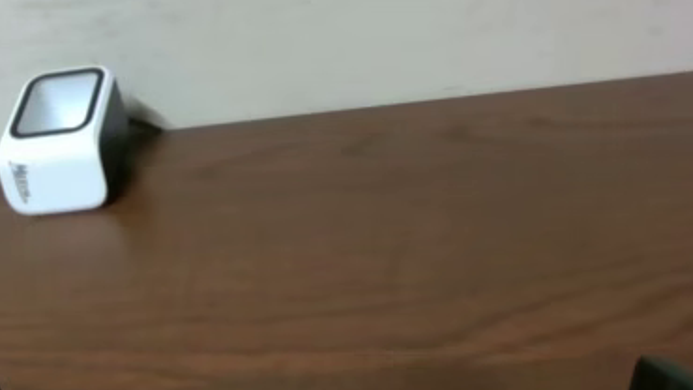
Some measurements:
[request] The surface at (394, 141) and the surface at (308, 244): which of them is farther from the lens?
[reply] the surface at (394, 141)
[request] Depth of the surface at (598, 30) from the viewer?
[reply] approx. 56 centimetres
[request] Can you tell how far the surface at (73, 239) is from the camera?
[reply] approx. 44 centimetres
